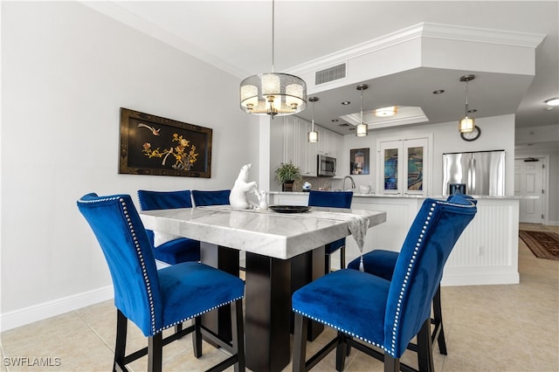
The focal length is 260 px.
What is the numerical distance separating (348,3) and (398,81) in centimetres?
109

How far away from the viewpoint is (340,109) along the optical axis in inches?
160

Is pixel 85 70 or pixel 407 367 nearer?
pixel 407 367

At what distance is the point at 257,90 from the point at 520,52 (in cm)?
293

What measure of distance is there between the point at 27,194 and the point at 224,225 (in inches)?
73.5

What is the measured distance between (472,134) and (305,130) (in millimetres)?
3089

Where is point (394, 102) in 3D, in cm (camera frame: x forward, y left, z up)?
(373, -162, 118)

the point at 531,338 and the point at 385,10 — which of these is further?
the point at 385,10

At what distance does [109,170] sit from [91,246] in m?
0.71

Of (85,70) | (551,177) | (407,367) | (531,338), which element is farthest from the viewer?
(551,177)

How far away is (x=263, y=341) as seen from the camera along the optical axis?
1.47 m

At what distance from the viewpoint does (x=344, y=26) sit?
270cm

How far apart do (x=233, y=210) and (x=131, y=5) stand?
220 centimetres

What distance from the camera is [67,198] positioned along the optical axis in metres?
2.22

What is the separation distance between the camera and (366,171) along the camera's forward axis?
5.84m

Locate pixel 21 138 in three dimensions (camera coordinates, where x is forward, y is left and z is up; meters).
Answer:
(1.98, 1.93, 0.36)

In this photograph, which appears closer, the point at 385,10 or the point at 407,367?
the point at 407,367

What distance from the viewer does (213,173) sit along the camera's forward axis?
3.45m

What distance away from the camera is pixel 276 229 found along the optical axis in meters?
1.13

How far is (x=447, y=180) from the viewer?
16.4 ft

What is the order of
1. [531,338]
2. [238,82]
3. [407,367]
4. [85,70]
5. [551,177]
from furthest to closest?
[551,177] → [238,82] → [85,70] → [531,338] → [407,367]

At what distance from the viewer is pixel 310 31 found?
9.10 ft

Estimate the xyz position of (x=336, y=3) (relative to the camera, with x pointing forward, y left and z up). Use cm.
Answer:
(236, -51, 164)
